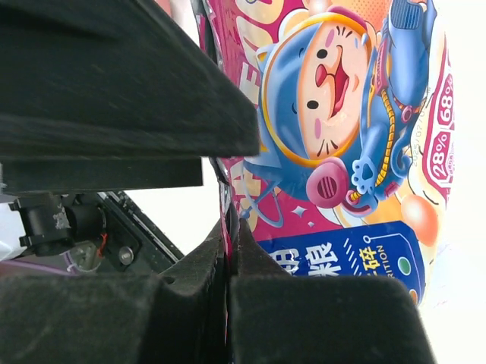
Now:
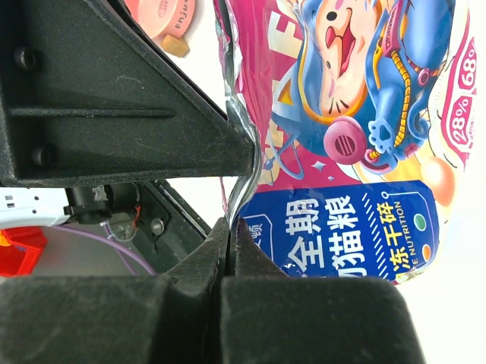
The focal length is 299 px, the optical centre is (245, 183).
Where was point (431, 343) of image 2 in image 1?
out of view
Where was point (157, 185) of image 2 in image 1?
[126, 210]
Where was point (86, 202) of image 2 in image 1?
[45, 231]
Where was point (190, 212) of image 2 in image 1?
[162, 239]
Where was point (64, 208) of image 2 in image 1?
[21, 238]
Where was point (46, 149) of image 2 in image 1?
moved
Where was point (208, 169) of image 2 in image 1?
moved
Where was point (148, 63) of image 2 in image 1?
moved
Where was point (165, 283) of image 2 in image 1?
on the gripper
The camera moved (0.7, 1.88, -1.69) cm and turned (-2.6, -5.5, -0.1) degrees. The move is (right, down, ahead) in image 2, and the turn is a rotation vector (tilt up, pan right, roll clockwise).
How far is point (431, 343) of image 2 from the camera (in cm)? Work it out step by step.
Same point in image 1: out of view, so can't triangulate
Estimated depth: about 34.4 cm
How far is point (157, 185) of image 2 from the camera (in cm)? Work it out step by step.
Same point in image 1: (126, 210)
Lens distortion: small
With the camera's turn undone = (126, 210) rotated by (2.6, 5.5, 0.1) degrees = (158, 196)
Shift in y = 196 - 185 = 11 px
Pixels from centre = 196 - 183 = 13 px
Depth = (focal length * move down - pixels from centre * move ahead) / shift = (299 * 1.88 - 13 * (-1.69)) / 11 = (562.12 - (-21.97)) / 11 = 584.09 / 11 = 53.1 cm
